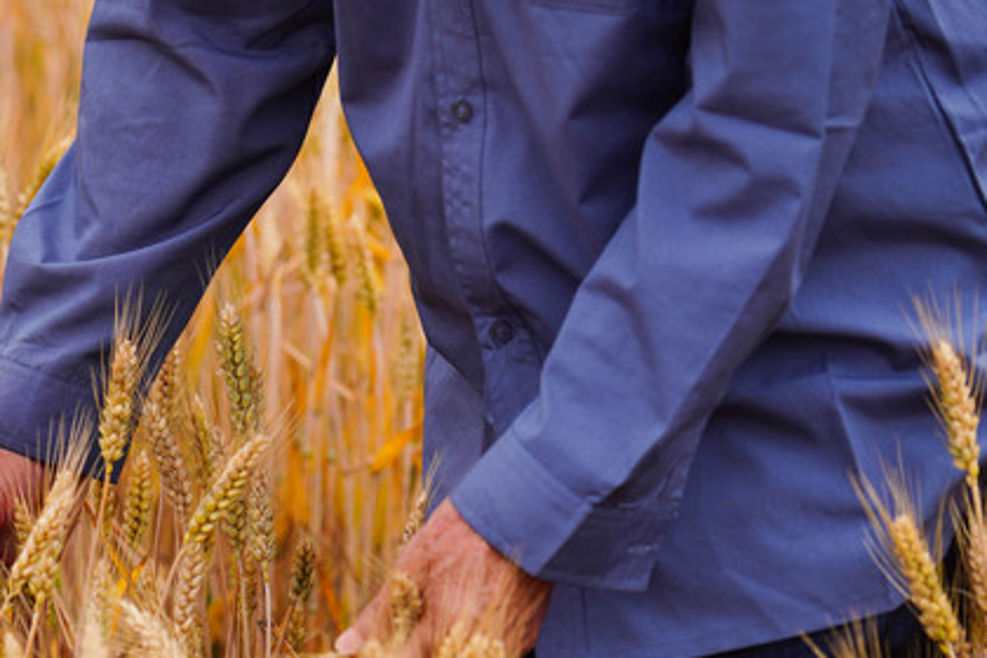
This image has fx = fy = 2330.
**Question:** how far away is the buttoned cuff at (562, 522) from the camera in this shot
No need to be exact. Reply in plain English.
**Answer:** Around 1.3 m.

